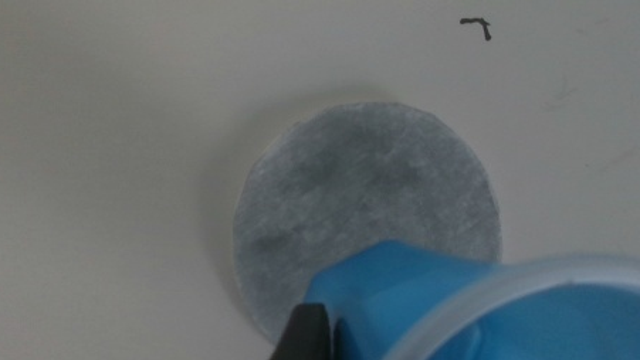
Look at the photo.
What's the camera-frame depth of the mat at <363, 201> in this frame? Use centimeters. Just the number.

20.4

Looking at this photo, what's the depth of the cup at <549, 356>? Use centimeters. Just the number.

18.3

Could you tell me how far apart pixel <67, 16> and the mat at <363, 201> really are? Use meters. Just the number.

0.110

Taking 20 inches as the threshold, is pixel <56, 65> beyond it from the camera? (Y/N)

N

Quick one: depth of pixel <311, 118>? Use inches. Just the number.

8.1

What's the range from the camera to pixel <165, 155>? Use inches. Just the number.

8.0

